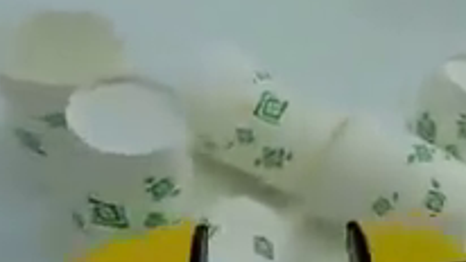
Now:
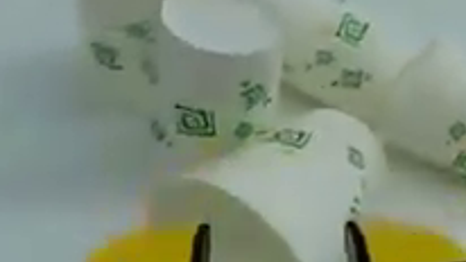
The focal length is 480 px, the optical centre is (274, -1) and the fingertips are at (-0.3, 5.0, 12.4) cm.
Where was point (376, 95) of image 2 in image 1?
[300, 172]
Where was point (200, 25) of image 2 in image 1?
[103, 124]
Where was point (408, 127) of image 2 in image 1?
[332, 203]
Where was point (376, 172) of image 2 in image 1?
[287, 260]
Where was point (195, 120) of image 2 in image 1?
[107, 213]
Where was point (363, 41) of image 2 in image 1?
[282, 119]
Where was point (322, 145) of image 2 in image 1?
[224, 238]
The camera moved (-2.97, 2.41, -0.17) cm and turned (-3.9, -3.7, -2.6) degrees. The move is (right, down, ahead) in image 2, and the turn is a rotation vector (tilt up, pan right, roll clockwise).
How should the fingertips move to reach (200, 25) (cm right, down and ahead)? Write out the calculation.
In image 1: (103, 124)
Lens distortion: too large to triangulate
Depth by eye ~ 19.0 cm
Right of the camera = (x - centre x) * depth / focal length = (200 - 274) * 19.0 / 480 = -2.9 cm
Down from the camera = (y - centre y) * depth / focal length = (25 - (-1)) * 19.0 / 480 = 1.0 cm
Offset = (right, down, depth) - fingertips = (-2.9, 1.0, 19.0) - (-0.3, 5.0, 12.4) = (-2.6, -4.0, 6.6) cm
Between the fingers? no
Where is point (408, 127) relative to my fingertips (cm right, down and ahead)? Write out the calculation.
In image 1: (332, 203)
Lens distortion: too large to triangulate
Depth by eye ~ 23.5 cm
Right of the camera ~ 6.9 cm
Down from the camera ~ 6.6 cm
Offset = (right, down, depth) - fingertips = (6.9, 6.6, 23.5) - (-0.3, 5.0, 12.4) = (7.2, 1.6, 11.1) cm
Between the fingers? no
